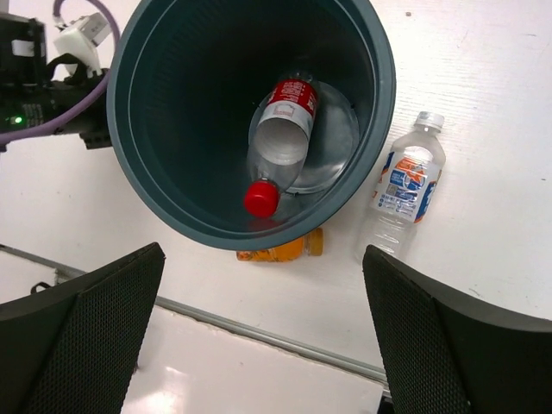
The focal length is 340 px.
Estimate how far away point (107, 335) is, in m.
0.102
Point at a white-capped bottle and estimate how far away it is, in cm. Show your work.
Pixel: (405, 189)
Edge pixels: (380, 179), (430, 199)
Apparent size = √((430 − 380)² + (199 − 179)²) = 54 px
Actual size ≈ 6.2 cm
Distance from the camera = focal length × actual size / apparent size = 340 × 6.2 / 54 = 39.0 cm
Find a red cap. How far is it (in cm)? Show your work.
Pixel: (261, 198)
Edge pixels: (256, 215), (267, 182)
Apparent size = √((267 − 256)² + (215 − 182)²) = 35 px
Actual size ≈ 3.3 cm
Distance from the camera = focal length × actual size / apparent size = 340 × 3.3 / 35 = 32.1 cm
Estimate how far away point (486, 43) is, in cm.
40.9
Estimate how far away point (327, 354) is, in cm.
50.6
